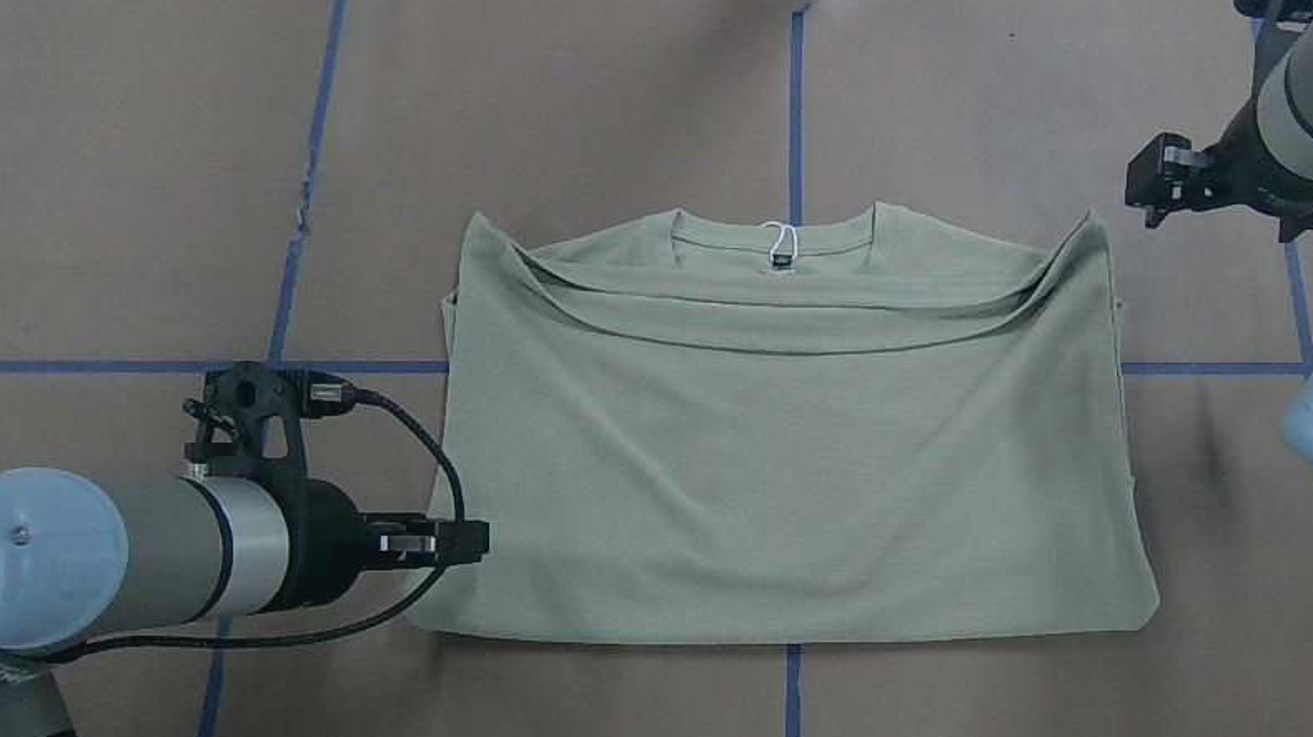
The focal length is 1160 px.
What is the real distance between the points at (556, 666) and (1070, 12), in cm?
71.4
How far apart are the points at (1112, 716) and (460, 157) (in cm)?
68.5
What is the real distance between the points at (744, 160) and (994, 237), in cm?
21.9
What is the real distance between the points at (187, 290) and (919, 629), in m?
0.635
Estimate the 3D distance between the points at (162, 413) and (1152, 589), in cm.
74.6
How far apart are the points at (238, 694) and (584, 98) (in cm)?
54.7
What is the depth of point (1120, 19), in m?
1.026
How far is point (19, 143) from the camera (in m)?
0.969
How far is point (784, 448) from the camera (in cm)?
86.0
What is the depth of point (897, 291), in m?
0.909
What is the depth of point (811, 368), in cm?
89.0
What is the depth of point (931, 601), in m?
0.818
